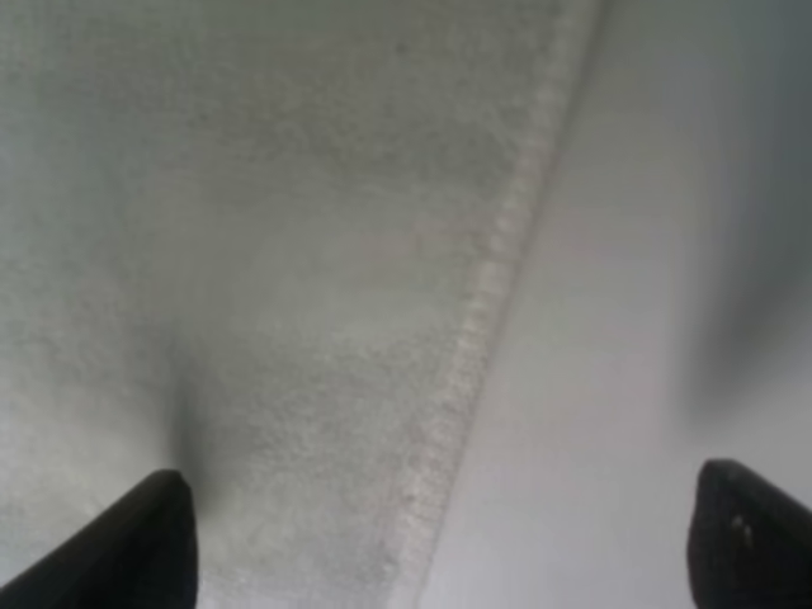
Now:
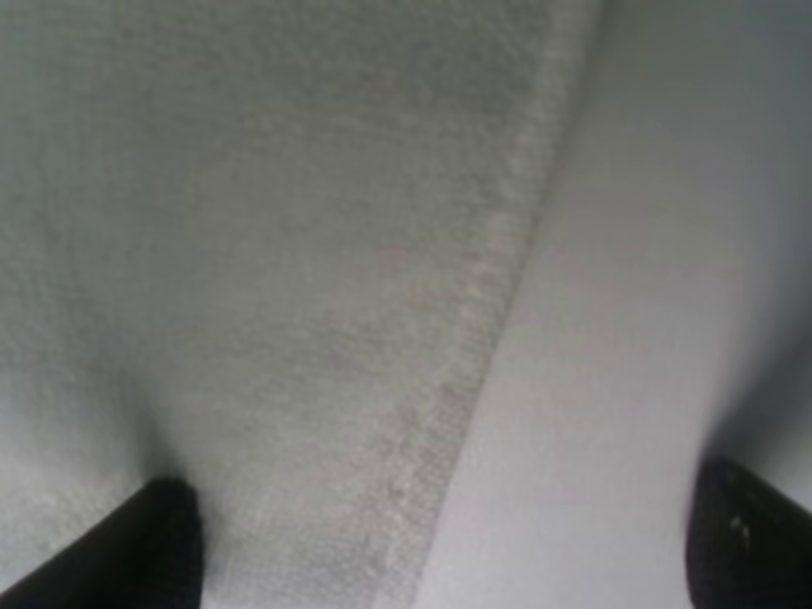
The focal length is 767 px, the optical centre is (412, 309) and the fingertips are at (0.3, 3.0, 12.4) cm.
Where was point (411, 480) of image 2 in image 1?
[420, 485]
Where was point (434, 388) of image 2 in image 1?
[437, 407]
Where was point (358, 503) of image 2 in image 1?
[372, 512]
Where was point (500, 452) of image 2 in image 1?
[494, 460]
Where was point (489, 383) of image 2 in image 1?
[485, 396]
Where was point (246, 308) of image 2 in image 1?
[279, 335]
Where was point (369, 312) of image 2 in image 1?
[381, 341]
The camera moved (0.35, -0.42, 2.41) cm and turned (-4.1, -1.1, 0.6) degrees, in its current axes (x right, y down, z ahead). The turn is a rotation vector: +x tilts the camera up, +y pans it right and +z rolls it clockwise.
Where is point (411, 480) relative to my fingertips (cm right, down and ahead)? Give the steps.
In image 1: (420, 485)
Lens distortion: small
Without the rotation = (420, 485) rotated by (4.1, 1.1, -0.6) degrees = (436, 428)
Parallax in y = 428 − 480 = -52 px
Pixels from centre = 428 − 309 = 119 px
Depth = (focal length × move down − pixels from centre × move ahead) ÷ parallax = (767 × (-0.42) − 119 × 2.41) ÷ (-52) = (-322.14 − 286.79) ÷ (-52) = -608.93 ÷ (-52) = 11.7 cm
Right of the camera = (x − centre x) × depth ÷ focal length = (411 − 412) × 11.7 ÷ 767 = 0.0 cm
Down from the camera = (y − centre y) × depth ÷ focal length = (480 − 309) × 11.7 ÷ 767 = 2.6 cm
Offset = (right, down, depth) − fingertips = (0.0, 2.6, 11.7) − (0.3, 3.0, 12.4) = (-0.3, -0.4, -0.7) cm
If I closed now, would that point be between the fingertips? yes
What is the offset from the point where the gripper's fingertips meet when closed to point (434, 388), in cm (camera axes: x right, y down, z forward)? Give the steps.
In image 1: (437, 407)
Lens distortion: small
Without the rotation = (437, 407) rotated by (4.1, 1.1, -0.6) degrees = (452, 351)
Parallax in y = 351 − 388 = -37 px
Pixels from centre = 351 − 309 = 42 px
Depth = (focal length × move down − pixels from centre × move ahead) ÷ parallax = (767 × (-0.42) − 42 × 2.41) ÷ (-37) = (-322.14 − 101.22) ÷ (-37) = -423.36 ÷ (-37) = 11.4 cm
Right of the camera = (x − centre x) × depth ÷ focal length = (434 − 412) × 11.4 ÷ 767 = 0.3 cm
Down from the camera = (y − centre y) × depth ÷ focal length = (388 − 309) × 11.4 ÷ 767 = 1.2 cm
Offset = (right, down, depth) − fingertips = (0.3, 1.2, 11.4) − (0.3, 3.0, 12.4) = (0.0, -1.8, -1.0) cm
If I closed now, would that point be between the fingertips? no
